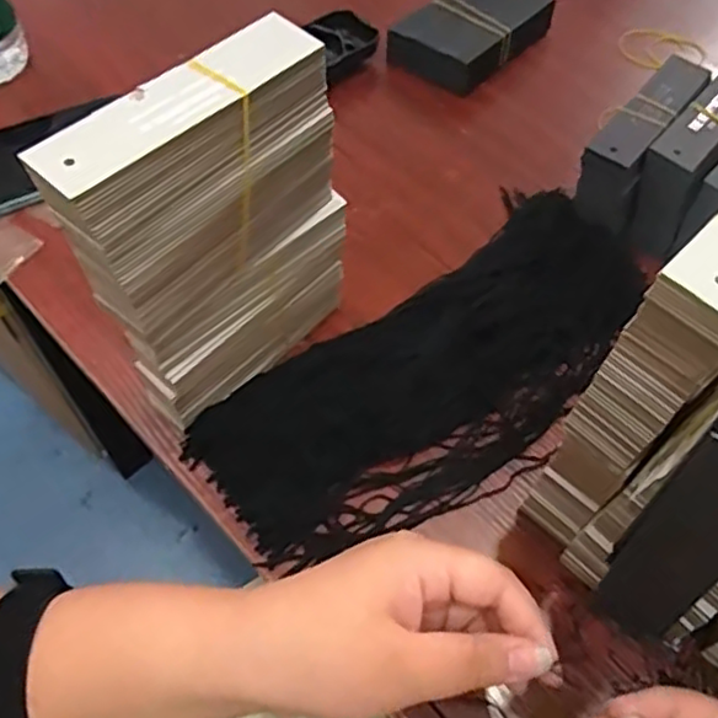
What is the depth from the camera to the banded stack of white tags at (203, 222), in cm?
37.6
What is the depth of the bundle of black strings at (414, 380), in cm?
44.6
